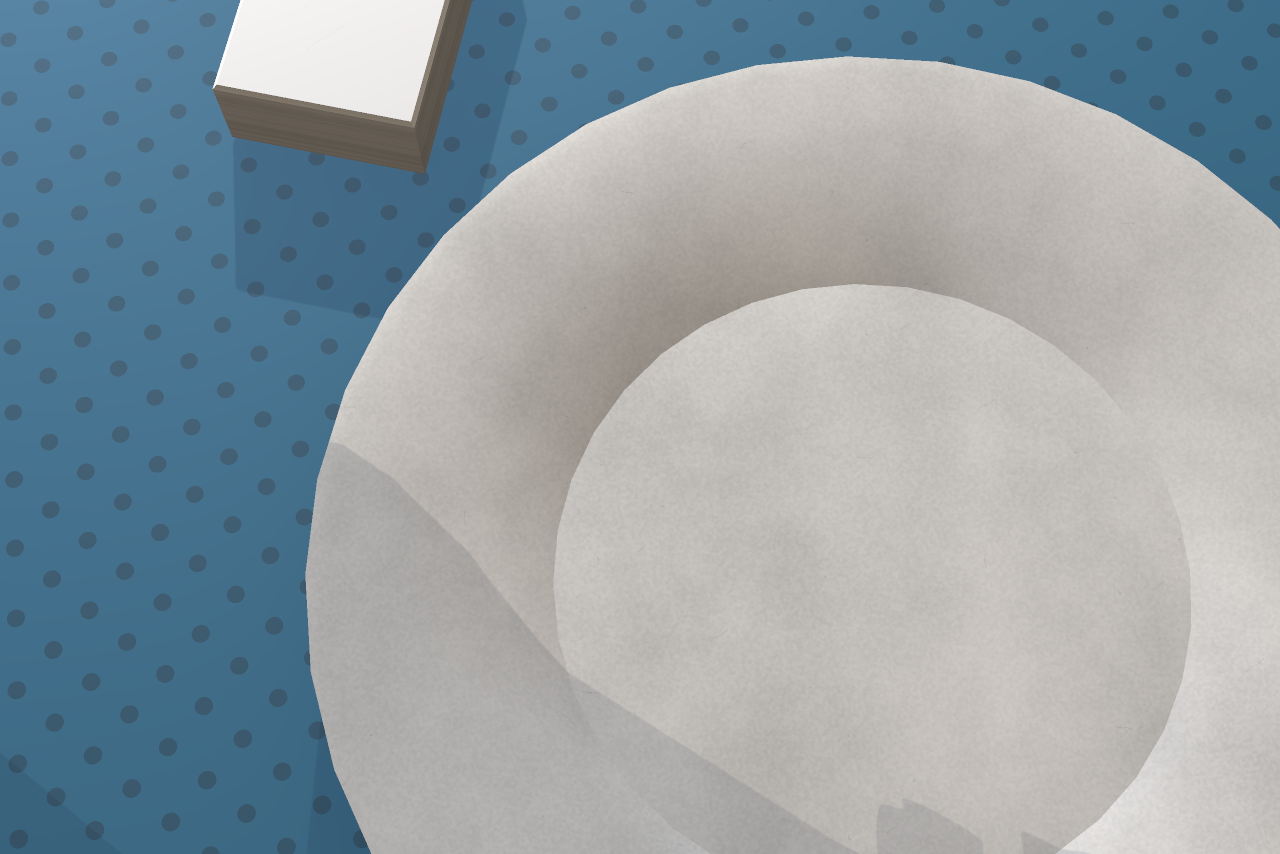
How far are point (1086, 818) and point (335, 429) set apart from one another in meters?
0.157

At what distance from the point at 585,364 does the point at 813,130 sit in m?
0.066

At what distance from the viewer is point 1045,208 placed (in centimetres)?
40.6

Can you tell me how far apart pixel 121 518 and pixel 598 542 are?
93 millimetres

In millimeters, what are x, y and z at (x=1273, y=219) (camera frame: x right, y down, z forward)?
(129, -42, 417)

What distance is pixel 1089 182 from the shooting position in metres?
0.406

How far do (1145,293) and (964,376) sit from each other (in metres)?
0.039

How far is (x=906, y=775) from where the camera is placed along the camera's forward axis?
37.7 centimetres

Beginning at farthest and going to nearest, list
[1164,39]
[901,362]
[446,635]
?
[1164,39]
[901,362]
[446,635]

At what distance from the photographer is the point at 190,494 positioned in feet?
1.308

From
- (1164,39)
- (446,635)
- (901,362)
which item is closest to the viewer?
(446,635)

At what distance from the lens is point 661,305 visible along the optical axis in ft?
1.326

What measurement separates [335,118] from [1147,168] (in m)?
0.161

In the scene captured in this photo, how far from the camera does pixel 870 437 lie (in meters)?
0.398

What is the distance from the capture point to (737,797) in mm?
375

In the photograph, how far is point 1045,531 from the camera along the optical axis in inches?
15.42

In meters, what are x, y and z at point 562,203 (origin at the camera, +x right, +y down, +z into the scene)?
(-0.015, -0.044, 0.404)

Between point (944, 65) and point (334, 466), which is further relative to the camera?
point (944, 65)

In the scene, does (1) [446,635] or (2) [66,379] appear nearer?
(1) [446,635]

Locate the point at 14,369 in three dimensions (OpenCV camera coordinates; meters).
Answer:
(-0.125, -0.011, 0.407)

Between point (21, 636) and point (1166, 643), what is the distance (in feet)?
0.711

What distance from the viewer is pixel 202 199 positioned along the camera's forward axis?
41.9 cm
